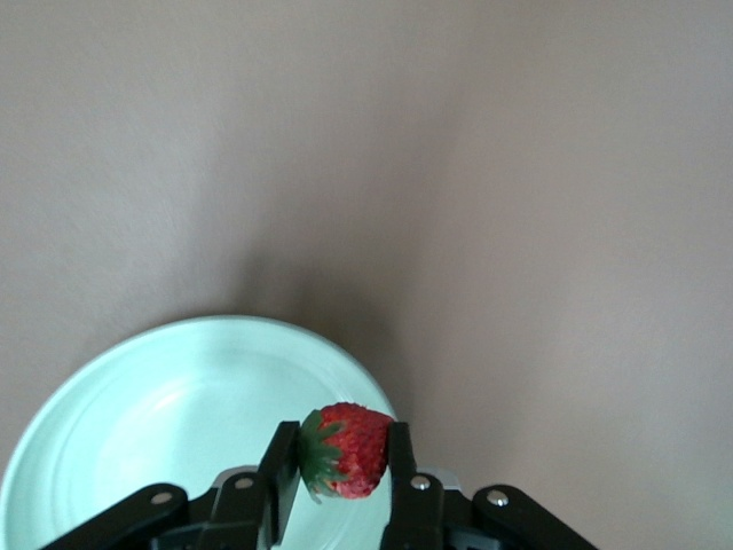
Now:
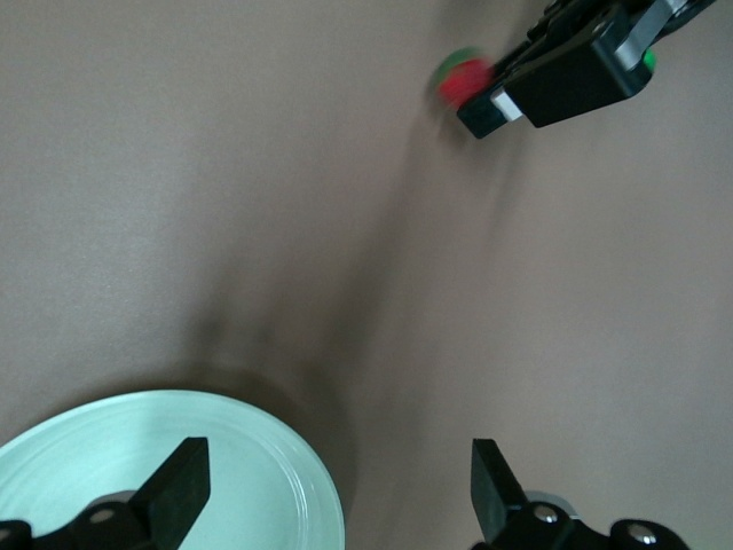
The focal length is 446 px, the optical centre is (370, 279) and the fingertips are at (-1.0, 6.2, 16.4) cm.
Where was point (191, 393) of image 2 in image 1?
[246, 323]
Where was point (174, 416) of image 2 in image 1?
[230, 347]
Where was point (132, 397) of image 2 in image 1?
[190, 326]
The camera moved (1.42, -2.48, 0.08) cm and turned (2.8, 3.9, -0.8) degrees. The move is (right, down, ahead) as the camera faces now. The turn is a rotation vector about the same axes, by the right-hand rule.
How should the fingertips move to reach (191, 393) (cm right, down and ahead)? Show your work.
In image 1: (246, 323)
Lens distortion: small
With the camera's turn undone = (246, 323) rotated by (-2.8, -3.9, 0.8) degrees = (211, 344)
Disparity in y = 344 − 393 = -49 px
Pixels from centre = 344 − 279 = 65 px
Depth = (focal length × move down − pixels from centre × move ahead) / disparity = (446 × (-2.48) − 65 × 0.08) / (-49) = (-1106.08 − 5.2) / (-49) = -1111.28 / (-49) = 22.7 cm
Right of the camera = (x − centre x) × depth / focal length = (191 − 370) × 22.7 / 446 = -9.1 cm
Down from the camera = (y − centre y) × depth / focal length = (393 − 279) × 22.7 / 446 = 5.8 cm
From the fingertips = (right, down, depth) − fingertips = (-9.1, 5.8, 22.7) − (-1.0, 6.2, 16.4) = (-8.1, -0.4, 6.3) cm
Between the fingers? no
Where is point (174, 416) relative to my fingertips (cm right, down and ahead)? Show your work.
In image 1: (230, 347)
Lens distortion: small
With the camera's turn undone = (230, 347) rotated by (-2.8, -3.9, 0.8) degrees = (193, 369)
Disparity in y = 369 − 416 = -47 px
Pixels from centre = 369 − 279 = 90 px
Depth = (focal length × move down − pixels from centre × move ahead) / disparity = (446 × (-2.48) − 90 × 0.08) / (-47) = (-1106.08 − 7.2) / (-47) = -1113.28 / (-47) = 23.7 cm
Right of the camera = (x − centre x) × depth / focal length = (174 − 370) × 23.7 / 446 = -10.4 cm
Down from the camera = (y − centre y) × depth / focal length = (416 − 279) × 23.7 / 446 = 7.3 cm
From the fingertips = (right, down, depth) − fingertips = (-10.4, 7.3, 23.7) − (-1.0, 6.2, 16.4) = (-9.4, 1.1, 7.3) cm
Between the fingers? no
